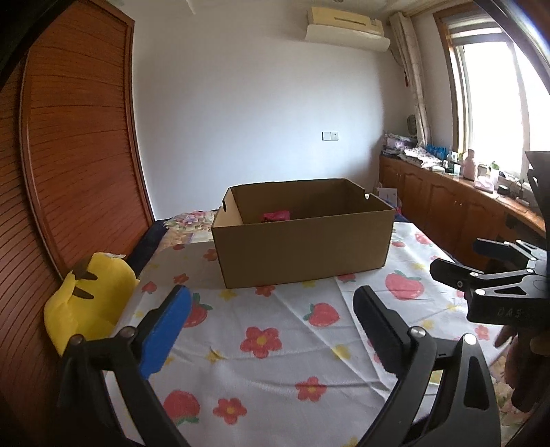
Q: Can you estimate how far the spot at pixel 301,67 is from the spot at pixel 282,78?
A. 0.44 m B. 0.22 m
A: B.
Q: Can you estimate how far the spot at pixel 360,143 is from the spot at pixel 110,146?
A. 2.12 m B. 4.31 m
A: A.
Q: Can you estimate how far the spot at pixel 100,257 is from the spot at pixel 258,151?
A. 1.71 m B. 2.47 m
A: A.
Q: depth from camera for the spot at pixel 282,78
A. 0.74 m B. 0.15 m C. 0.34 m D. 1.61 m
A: D.
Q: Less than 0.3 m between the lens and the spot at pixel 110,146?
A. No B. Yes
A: A.
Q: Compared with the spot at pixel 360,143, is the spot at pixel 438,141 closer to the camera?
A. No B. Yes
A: B.
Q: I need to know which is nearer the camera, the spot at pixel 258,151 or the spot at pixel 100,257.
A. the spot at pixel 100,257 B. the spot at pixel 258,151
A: A.
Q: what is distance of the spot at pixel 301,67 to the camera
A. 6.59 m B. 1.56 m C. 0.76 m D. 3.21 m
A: B.
